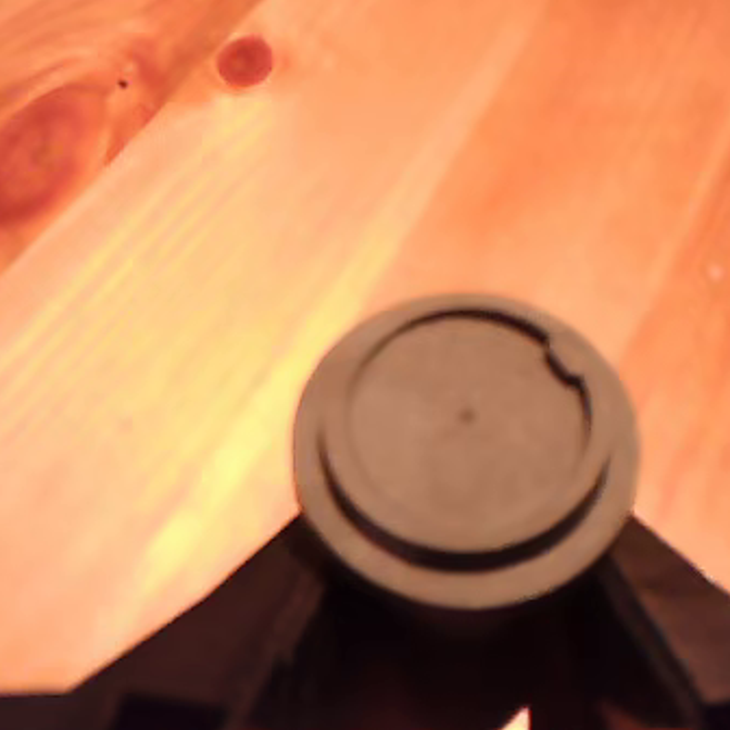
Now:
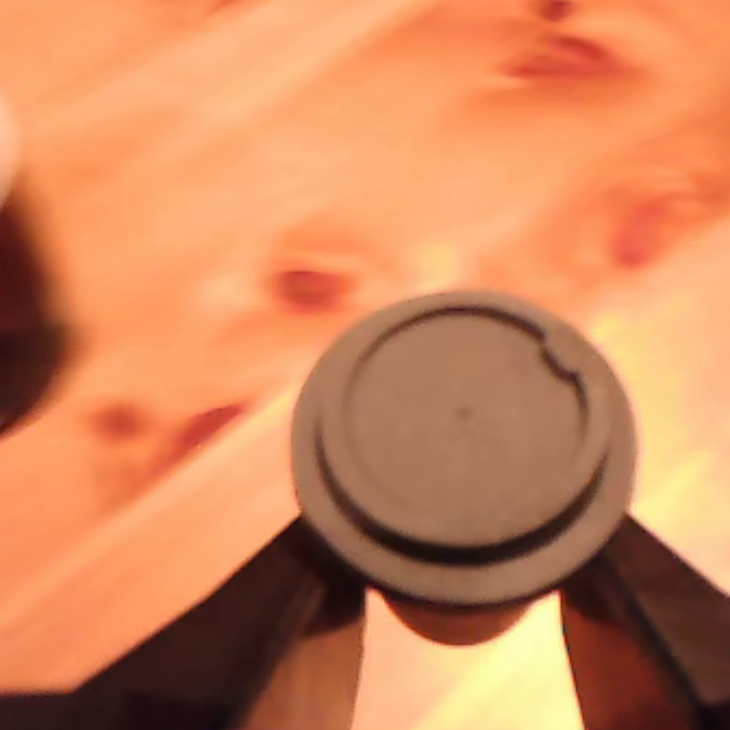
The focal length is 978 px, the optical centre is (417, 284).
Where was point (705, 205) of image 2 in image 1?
[145, 92]
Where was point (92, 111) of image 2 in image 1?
out of view
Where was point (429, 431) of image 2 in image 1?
moved
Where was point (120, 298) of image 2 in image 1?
out of view
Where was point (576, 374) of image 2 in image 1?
moved
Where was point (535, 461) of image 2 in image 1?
moved
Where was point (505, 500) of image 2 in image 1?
moved
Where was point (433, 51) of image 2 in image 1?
out of view
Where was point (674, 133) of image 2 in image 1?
out of view
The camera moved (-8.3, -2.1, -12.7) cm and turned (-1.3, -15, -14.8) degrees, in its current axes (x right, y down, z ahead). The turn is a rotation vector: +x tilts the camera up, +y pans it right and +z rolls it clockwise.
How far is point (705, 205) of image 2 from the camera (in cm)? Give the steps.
In image 1: (145, 92)
Lens distortion: small
Without the rotation = (145, 92) rotated by (1.3, 15, 14.8) degrees = (463, 46)
Shift in x = 463 - 705 = -242 px
Pixels from centre = 463 - 417 = 46 px
Depth = (focal length * move right - pixels from centre * move ahead) / shift = (978 * (-8.3) - 46 * (-12.7)) / (-242) = (-8117.4 - (-584.2)) / (-242) = -7533.2 / (-242) = 31.1 cm
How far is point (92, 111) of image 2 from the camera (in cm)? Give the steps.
In image 1: out of view, so can't triangulate
Depth by eye ≈ 34.6 cm
